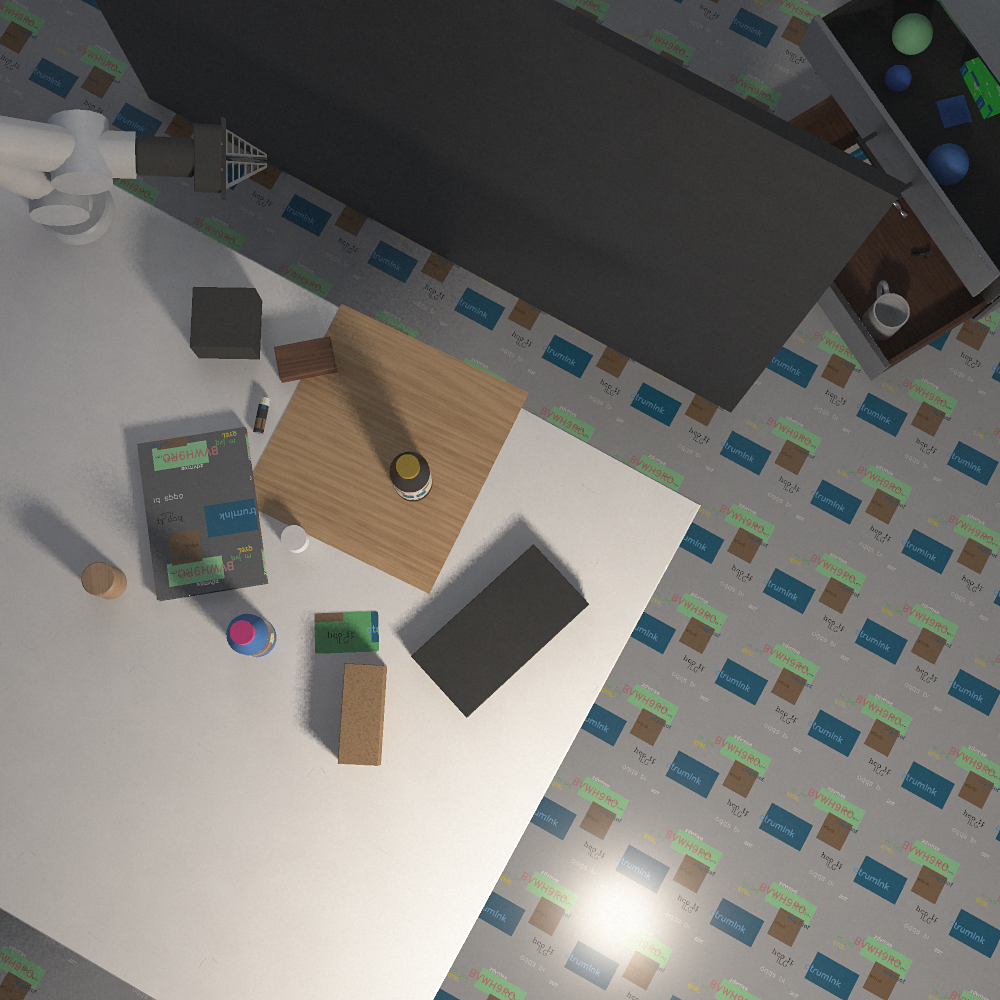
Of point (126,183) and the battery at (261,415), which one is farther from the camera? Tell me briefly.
point (126,183)

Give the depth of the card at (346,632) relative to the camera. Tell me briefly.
The depth is 1.90 m.

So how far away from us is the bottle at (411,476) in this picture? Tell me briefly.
That's 1.80 m.

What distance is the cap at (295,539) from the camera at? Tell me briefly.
Roughly 1.89 m.

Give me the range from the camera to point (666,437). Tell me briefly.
Roughly 2.75 m.

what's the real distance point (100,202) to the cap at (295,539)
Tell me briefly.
~0.55 m

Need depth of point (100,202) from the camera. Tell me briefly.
I'd estimate 1.95 m.

